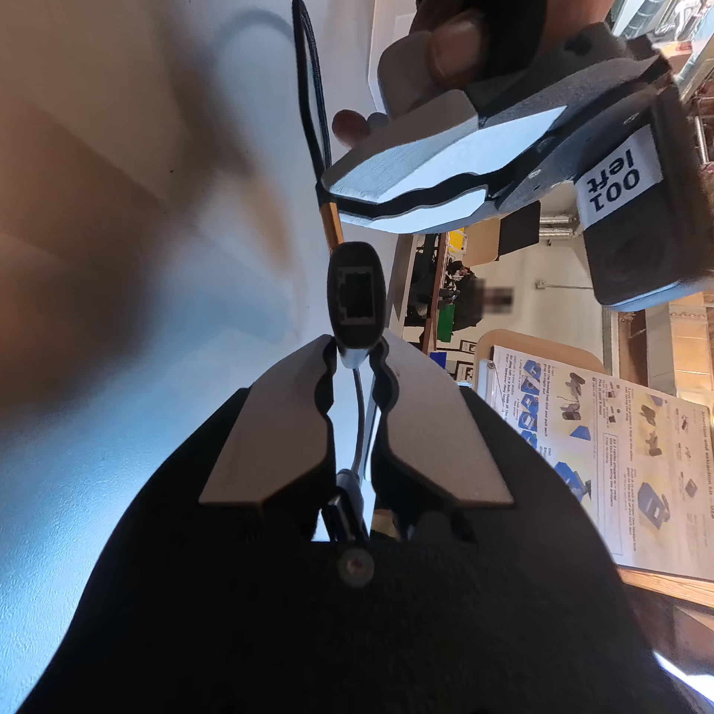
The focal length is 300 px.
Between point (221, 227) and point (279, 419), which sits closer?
point (279, 419)

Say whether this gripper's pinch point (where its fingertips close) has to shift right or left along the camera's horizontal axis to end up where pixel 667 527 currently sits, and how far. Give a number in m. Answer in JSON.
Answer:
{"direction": "right", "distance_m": 0.485}

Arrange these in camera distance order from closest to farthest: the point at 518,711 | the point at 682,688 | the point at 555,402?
the point at 518,711 < the point at 682,688 < the point at 555,402

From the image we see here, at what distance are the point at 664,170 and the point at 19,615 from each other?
27.0 cm

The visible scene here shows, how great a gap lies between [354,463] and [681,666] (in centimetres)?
447.3

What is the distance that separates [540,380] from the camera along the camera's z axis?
1.588 feet

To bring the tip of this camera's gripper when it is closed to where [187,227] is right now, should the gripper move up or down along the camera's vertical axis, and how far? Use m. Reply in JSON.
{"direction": "up", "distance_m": 0.039}

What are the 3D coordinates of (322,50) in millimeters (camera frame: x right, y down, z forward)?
(-21, -191, 187)

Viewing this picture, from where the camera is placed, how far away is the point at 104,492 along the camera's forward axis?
92 mm

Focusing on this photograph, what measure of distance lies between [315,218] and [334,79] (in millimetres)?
99

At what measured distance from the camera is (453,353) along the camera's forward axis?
2.983m

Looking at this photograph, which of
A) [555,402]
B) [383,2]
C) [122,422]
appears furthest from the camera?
[555,402]

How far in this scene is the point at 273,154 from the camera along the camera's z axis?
152mm

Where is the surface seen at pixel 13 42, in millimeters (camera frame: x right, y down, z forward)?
(-73, -67, 64)

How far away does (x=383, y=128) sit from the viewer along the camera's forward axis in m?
0.104

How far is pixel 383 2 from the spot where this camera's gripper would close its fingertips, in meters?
0.321

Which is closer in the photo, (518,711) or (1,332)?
(518,711)

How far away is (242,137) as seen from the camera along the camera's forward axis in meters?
0.130

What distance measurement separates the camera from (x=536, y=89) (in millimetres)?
97

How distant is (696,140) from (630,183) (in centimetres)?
464.3

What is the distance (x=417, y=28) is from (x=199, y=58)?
0.327 feet

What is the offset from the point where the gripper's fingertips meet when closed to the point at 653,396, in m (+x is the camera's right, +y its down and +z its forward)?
(0.516, 0.077, 0.376)

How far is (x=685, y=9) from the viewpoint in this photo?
2.918m

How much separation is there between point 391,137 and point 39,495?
0.484 feet

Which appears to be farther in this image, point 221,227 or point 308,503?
point 221,227

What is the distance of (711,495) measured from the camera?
19.82 inches

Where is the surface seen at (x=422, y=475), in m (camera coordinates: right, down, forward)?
(0.015, 0.027, 0.068)
